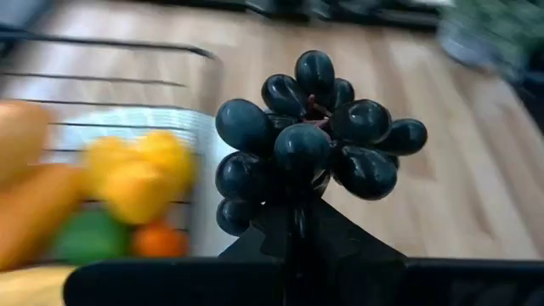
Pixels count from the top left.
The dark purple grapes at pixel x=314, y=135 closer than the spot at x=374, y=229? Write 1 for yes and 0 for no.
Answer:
1
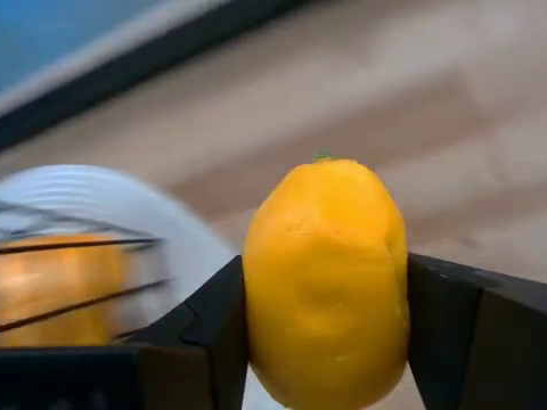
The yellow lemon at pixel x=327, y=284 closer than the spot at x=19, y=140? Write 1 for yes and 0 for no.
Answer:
1
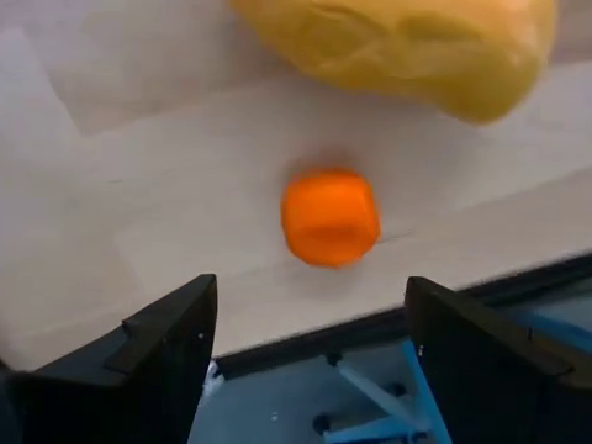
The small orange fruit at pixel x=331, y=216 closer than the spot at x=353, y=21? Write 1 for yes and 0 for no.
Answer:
0
